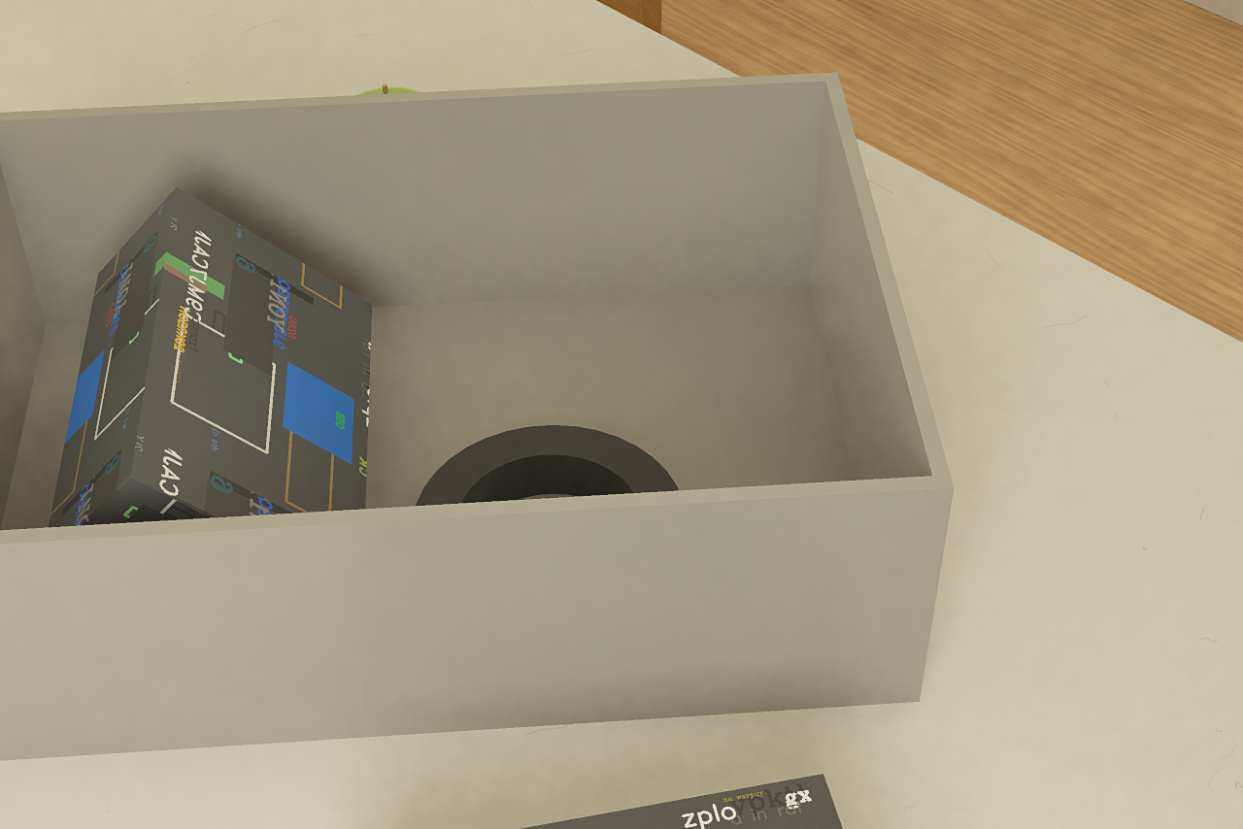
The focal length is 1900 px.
In three-dimensional space, how far apart are the point at (755,36) and the box at pixel (215,381) (mm)? Leave out the unit.
1960

Pick the nearer of the point at (854,119) and the box at pixel (215,381).
box at pixel (215,381)

the depth at the point at (703,207) (mm)? Leave out the unit.
889

quick q: the point at (1098,96) farther from cam than the point at (343,520)? True or false?
true

